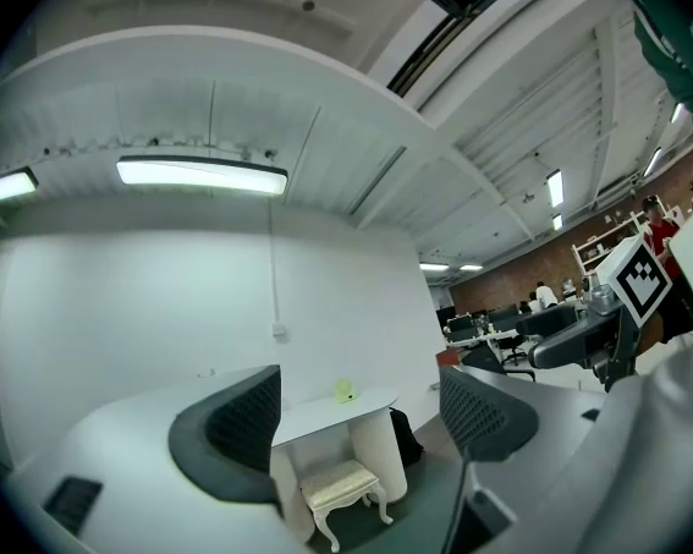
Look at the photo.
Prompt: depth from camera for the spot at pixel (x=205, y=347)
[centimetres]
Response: 106.9 cm

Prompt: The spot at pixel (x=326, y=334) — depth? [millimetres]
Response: 1505 mm

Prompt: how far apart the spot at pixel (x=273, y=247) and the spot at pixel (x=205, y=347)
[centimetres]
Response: 95.2 cm

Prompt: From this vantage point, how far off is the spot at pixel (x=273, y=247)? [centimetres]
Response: 157.4 cm

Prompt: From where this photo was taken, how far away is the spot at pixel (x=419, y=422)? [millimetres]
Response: 1529 mm

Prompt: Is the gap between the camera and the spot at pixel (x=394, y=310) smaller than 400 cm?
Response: yep

